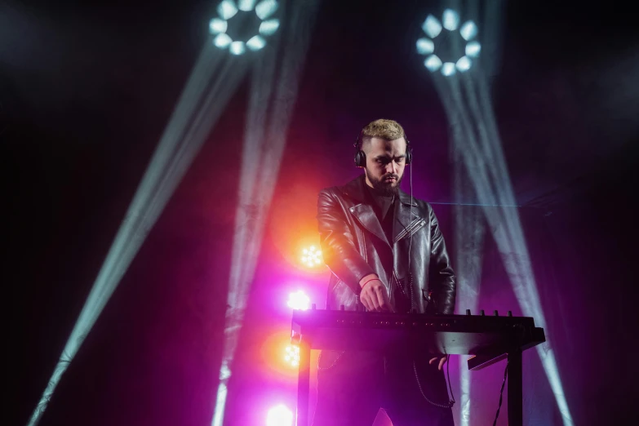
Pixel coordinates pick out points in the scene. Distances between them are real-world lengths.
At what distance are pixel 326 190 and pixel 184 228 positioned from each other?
268 cm

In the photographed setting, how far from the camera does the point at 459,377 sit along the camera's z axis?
14.5 feet

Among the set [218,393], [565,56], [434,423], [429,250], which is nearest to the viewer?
[434,423]

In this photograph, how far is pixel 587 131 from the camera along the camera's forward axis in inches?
155

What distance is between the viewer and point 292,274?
4621mm

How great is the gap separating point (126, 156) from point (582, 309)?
4.82 meters

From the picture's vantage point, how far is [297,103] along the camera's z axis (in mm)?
4203

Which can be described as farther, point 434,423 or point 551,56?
point 551,56

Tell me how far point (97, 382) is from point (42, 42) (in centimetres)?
284

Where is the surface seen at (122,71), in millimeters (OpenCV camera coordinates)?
(-1654, -1186, 3758)

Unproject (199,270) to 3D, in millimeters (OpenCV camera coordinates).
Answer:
(-1201, 576, 4492)

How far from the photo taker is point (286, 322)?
4.42 m

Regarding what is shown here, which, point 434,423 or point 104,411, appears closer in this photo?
point 434,423

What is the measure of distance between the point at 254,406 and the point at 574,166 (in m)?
3.80

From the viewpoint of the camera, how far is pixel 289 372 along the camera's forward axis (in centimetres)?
422

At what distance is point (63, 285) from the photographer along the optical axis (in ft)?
13.6

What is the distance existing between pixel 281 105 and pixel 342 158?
896 mm

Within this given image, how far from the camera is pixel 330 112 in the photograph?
4.25m

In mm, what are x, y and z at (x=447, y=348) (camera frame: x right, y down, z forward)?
(482, 508, 1689)

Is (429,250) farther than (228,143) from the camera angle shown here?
No

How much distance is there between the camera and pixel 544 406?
440 centimetres

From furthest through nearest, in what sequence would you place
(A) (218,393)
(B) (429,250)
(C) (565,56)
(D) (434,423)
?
(A) (218,393) > (C) (565,56) > (B) (429,250) > (D) (434,423)

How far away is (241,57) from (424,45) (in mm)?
1561
